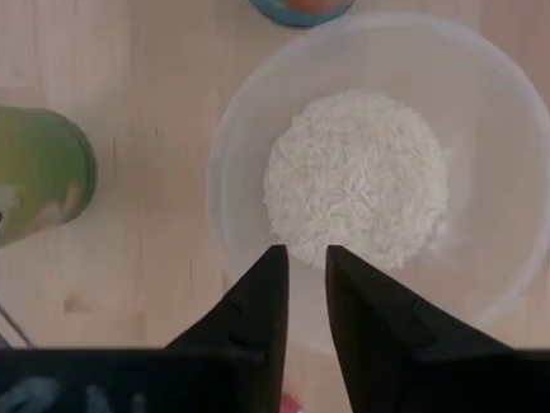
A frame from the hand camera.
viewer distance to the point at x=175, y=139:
0.23 metres
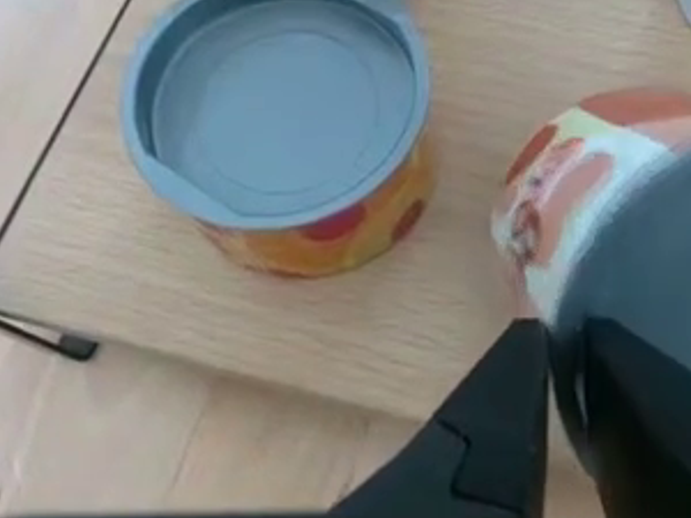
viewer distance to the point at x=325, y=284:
0.18 metres
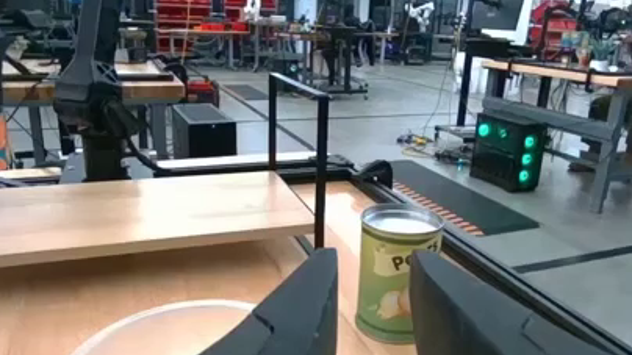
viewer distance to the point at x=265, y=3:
5.07 metres
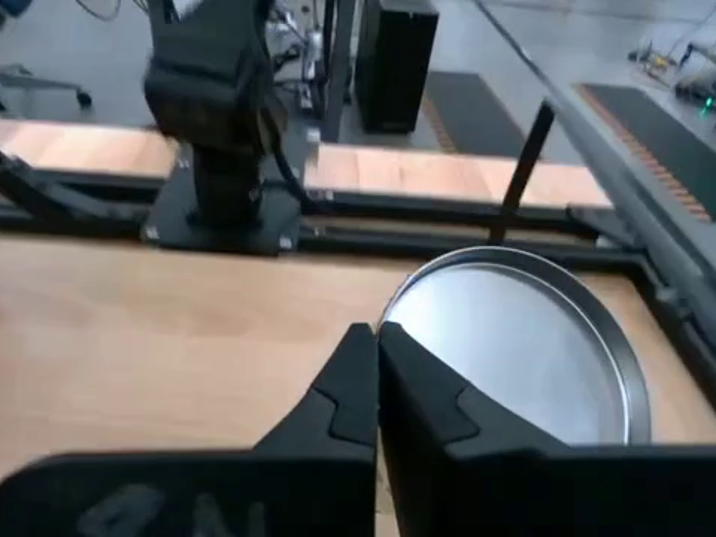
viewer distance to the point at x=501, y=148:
2.54 metres
